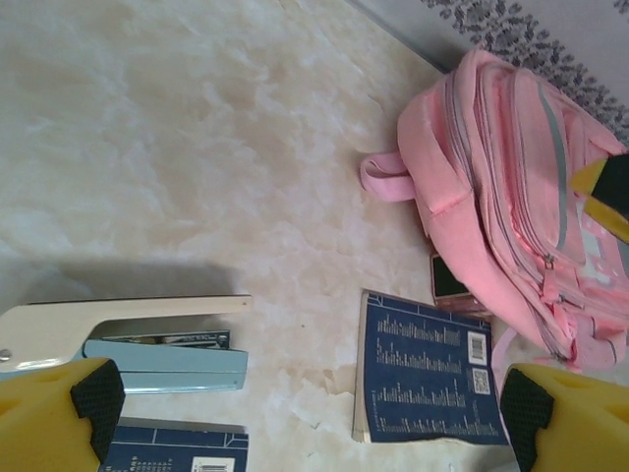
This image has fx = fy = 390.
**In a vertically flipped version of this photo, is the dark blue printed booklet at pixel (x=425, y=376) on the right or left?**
Right

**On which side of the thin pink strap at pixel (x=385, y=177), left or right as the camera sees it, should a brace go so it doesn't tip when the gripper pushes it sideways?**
Right

